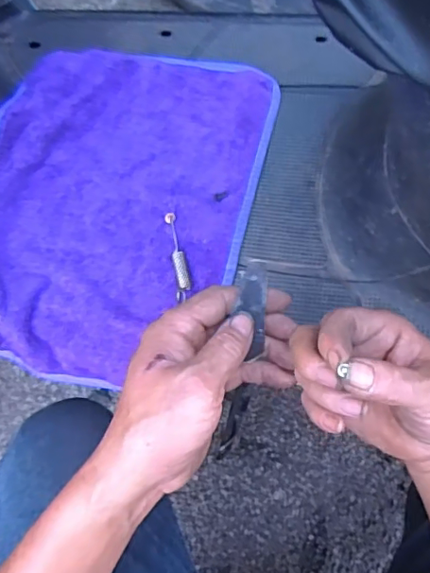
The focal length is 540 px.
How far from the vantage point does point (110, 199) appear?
0.543 m

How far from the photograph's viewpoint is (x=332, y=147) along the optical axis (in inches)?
21.07

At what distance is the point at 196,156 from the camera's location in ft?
1.791

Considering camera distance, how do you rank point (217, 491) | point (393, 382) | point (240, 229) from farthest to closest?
1. point (217, 491)
2. point (240, 229)
3. point (393, 382)

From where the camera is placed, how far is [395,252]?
0.455 m

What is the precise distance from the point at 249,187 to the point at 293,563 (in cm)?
52.2

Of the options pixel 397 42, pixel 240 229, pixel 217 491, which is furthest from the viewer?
pixel 217 491

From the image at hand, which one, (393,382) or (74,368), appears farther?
(74,368)

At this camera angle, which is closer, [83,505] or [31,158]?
[83,505]

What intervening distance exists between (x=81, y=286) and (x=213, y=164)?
0.574ft

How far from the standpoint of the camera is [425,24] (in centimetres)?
23.1

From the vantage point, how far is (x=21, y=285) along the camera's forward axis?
0.528 m

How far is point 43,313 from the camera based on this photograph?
1.705ft

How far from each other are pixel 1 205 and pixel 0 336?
5.09 inches

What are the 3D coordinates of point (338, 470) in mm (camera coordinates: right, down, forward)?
(179, 266, 761)

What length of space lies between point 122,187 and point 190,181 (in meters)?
0.068

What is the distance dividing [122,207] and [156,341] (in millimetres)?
267

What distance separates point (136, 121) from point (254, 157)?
131 millimetres

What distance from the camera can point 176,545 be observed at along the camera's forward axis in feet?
1.648

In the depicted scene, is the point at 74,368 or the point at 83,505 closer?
the point at 83,505

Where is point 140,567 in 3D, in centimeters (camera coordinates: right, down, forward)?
(-6.5, 24.6, 46.9)

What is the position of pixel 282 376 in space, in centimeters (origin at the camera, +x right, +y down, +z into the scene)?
(4.4, 6.0, 35.2)

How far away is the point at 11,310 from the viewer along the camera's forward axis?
1.672 feet
